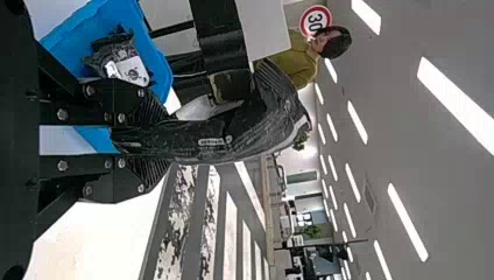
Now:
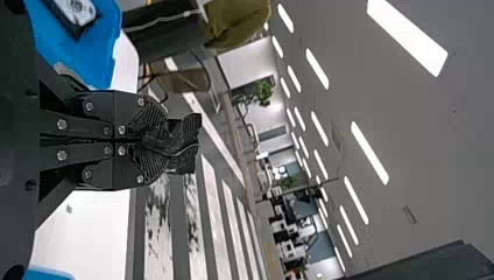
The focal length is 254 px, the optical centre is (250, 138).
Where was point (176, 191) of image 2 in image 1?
[195, 229]
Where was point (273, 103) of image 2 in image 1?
[307, 147]
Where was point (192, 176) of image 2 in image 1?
[214, 214]
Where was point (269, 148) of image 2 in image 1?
[297, 192]
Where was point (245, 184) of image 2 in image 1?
[266, 228]
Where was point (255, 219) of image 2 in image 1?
[271, 267]
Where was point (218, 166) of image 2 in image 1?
[241, 205]
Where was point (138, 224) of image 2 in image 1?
[150, 261]
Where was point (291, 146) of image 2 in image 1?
[320, 193]
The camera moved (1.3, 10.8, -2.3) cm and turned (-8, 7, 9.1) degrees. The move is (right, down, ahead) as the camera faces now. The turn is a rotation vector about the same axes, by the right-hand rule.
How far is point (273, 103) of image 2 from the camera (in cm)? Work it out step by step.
In image 1: (307, 147)
Lens distortion: small
Corrected for the turn = (307, 147) rotated by (8, -7, -9.1) degrees = (273, 105)
Disparity in y = 105 − 103 = 2 px, too small to triangulate
Depth by eye ≈ 806.9 cm
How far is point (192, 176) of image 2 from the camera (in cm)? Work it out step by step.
In image 1: (214, 214)
Lens distortion: small
Corrected for the turn = (214, 214) rotated by (8, -7, -9.1) degrees = (193, 185)
Disparity in y = 185 − 176 = 9 px, too small to triangulate
Depth by eye ≈ 321.4 cm
